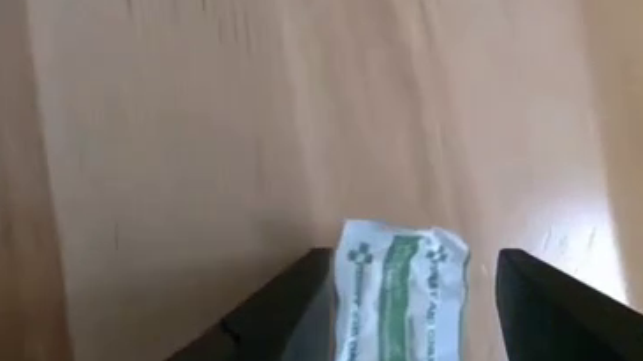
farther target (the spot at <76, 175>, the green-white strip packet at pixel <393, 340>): The green-white strip packet at pixel <393, 340>
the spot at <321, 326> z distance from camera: 90 mm
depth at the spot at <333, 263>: 100 mm
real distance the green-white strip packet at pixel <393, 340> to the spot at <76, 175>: 60 mm
